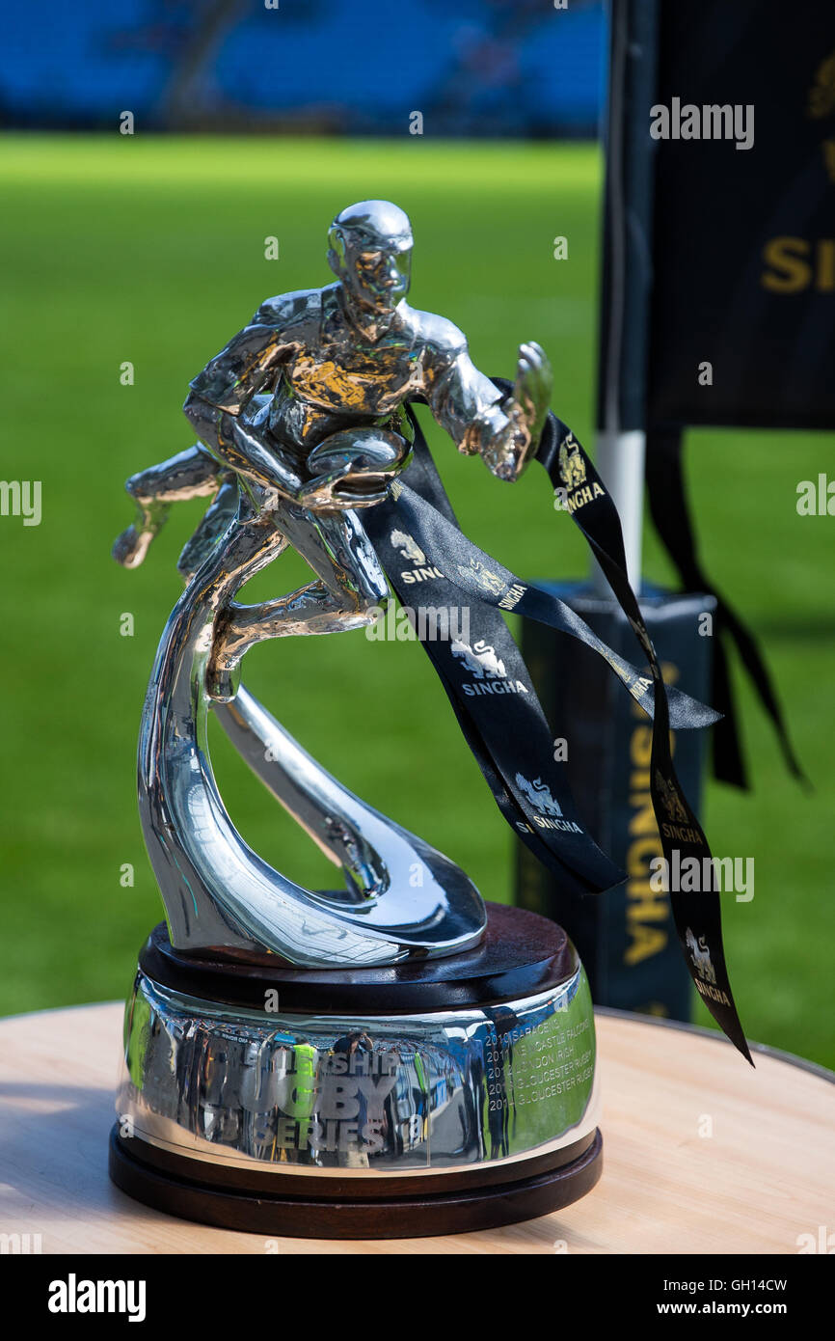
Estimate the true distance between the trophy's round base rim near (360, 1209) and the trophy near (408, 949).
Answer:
around 12.0 centimetres
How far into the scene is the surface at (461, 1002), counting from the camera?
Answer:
around 121.9 centimetres
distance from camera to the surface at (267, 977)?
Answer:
around 122.2 centimetres
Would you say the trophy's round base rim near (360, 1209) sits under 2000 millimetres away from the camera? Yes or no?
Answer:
yes
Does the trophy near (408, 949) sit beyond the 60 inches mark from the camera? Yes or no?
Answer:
no
